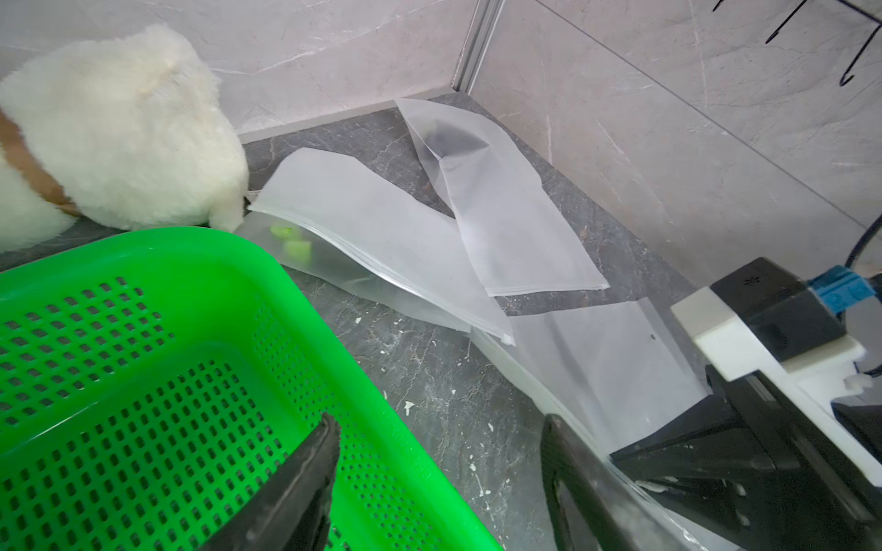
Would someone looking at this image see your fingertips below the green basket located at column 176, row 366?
Yes.
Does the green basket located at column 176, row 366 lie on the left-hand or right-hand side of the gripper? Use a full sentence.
Aligning the TCP with the green basket located at column 176, row 366 requires a shift to the left.
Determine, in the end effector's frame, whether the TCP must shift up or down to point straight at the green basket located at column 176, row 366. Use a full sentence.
To aim directly at the green basket located at column 176, row 366, the end effector must shift, in its own frame, down.
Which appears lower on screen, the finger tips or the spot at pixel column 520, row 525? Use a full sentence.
The spot at pixel column 520, row 525 is lower in the picture.
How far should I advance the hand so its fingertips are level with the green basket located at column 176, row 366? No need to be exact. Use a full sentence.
The approach depth from the fingertips to the green basket located at column 176, row 366 is about 11 cm.
